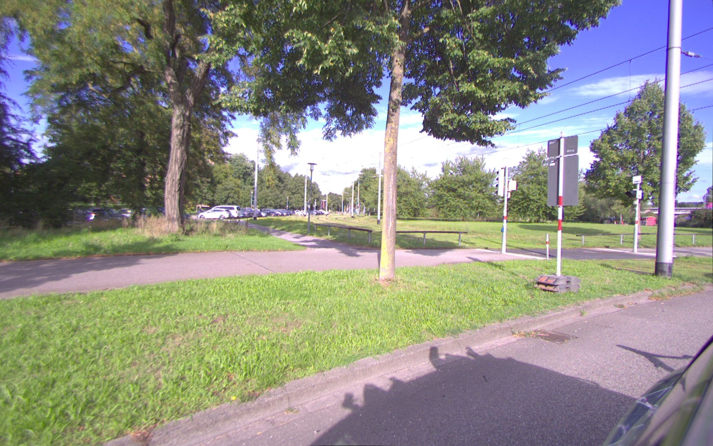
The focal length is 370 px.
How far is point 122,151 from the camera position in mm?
17171

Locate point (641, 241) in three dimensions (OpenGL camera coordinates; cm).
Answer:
(1668, -123, -2123)

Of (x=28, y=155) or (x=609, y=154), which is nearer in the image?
(x=28, y=155)

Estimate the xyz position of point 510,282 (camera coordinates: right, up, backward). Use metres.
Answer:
(3.30, -1.27, -7.64)

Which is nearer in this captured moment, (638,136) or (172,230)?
(172,230)

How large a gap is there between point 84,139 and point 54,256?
1171cm

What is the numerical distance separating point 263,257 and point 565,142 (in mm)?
7668

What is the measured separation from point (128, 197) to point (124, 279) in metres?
17.8

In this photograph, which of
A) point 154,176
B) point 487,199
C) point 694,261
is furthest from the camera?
point 487,199

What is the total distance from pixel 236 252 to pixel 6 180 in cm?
1333

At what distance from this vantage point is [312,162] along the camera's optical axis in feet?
73.4

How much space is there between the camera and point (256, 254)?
430 inches

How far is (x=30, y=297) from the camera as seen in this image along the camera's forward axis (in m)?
5.28

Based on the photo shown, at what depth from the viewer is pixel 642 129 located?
70.8ft

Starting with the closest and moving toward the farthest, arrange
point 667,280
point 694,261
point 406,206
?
point 667,280 → point 694,261 → point 406,206

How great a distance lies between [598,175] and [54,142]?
31.8 metres

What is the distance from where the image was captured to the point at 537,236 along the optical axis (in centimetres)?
2445

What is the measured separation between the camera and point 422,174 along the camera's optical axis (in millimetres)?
57401

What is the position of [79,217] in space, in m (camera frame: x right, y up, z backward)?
(-13.33, 0.04, -18.05)

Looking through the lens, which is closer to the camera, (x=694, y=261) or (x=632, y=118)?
(x=694, y=261)

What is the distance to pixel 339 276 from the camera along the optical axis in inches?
303

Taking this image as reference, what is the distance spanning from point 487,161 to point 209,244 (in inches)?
1951

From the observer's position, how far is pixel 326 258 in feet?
35.9
